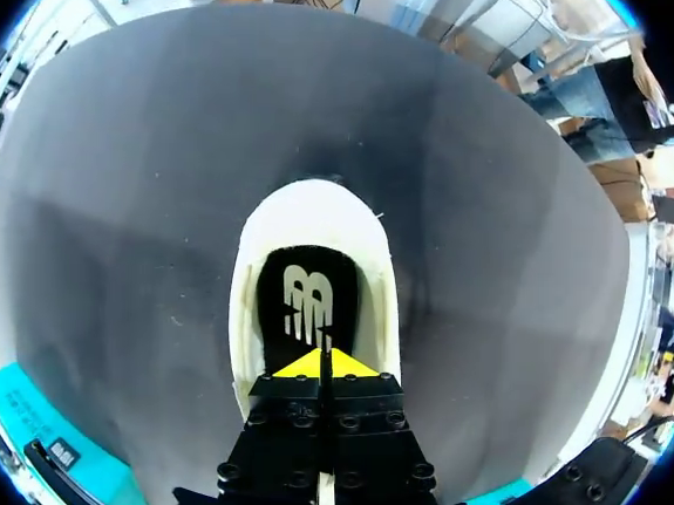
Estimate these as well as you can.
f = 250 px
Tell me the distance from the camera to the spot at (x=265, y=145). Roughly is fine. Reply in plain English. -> 18 cm, roughly.
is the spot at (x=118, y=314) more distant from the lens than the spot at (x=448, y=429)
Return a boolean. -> false
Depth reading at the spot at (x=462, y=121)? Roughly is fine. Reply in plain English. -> Estimated at 20 cm.
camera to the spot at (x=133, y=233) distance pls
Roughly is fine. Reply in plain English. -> Roughly 16 cm.
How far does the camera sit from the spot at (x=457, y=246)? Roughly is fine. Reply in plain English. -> I'd estimate 20 cm.
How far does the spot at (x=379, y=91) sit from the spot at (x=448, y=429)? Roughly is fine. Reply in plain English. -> 36 cm or so.
